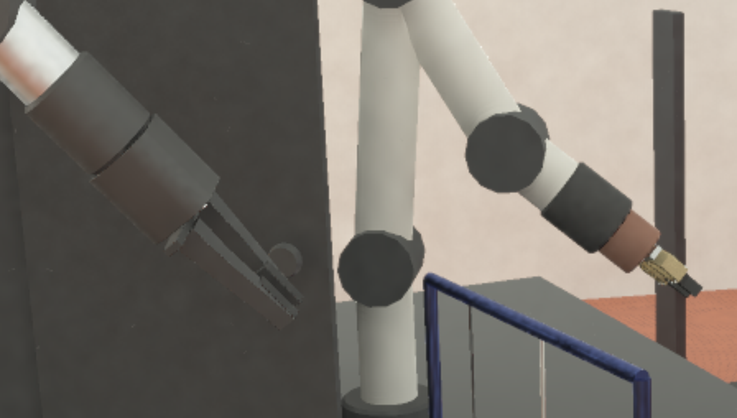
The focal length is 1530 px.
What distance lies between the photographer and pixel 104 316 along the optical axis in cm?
124.6

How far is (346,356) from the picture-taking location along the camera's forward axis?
6.545ft

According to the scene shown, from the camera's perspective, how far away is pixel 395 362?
168.3cm

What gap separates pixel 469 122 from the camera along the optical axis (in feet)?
5.297

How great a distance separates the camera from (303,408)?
1.221 metres

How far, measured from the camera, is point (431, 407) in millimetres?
1267
